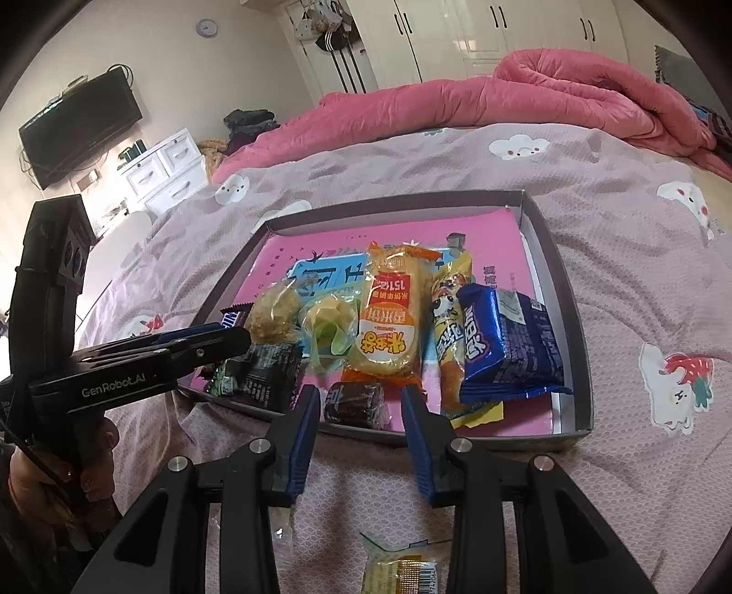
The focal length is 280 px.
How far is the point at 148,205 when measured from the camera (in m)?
1.05

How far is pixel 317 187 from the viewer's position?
386 mm

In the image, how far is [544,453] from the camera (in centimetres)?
11.3

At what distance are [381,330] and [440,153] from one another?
310 millimetres

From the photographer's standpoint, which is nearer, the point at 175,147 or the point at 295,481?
the point at 295,481

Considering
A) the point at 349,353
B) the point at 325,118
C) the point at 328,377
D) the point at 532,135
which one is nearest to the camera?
the point at 349,353

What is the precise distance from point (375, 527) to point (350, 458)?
4.4 centimetres

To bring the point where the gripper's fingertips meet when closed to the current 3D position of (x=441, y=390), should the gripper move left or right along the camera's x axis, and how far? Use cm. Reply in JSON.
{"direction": "right", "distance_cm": 4.1}

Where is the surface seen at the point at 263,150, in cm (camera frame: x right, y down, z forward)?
(-26.5, -45.2, 61.9)

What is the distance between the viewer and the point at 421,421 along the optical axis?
9.1 cm

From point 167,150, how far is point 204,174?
30.5 centimetres

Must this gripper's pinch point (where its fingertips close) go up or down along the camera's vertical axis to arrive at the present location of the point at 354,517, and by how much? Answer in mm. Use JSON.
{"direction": "down", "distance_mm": 71}

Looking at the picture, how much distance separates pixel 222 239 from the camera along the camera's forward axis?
38.4 centimetres

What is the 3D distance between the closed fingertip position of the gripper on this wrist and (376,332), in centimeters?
4.5

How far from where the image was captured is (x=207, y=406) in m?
0.19

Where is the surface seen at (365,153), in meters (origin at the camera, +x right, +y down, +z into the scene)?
(0.004, -0.290, 0.429)

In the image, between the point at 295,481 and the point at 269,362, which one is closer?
the point at 295,481

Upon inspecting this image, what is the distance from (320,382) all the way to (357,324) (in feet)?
0.16

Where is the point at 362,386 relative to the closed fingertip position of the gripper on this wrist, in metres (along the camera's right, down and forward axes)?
(-0.002, 0.000, 0.019)

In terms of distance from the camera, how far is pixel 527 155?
12.07 inches

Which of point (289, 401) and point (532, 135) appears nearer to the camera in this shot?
point (289, 401)

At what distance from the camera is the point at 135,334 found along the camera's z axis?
315 millimetres

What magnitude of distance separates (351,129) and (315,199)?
34.0 cm

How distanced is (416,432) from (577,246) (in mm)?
214

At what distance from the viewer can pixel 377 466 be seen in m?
0.14

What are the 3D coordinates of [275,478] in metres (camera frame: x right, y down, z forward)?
(-0.024, 0.044, 0.066)

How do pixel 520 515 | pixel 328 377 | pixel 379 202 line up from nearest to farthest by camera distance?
pixel 520 515, pixel 328 377, pixel 379 202
